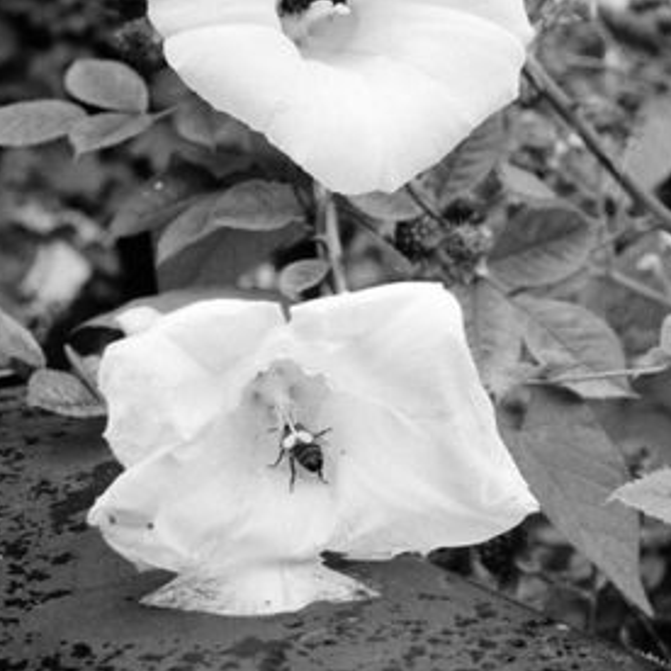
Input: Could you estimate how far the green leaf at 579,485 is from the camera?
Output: 443 millimetres
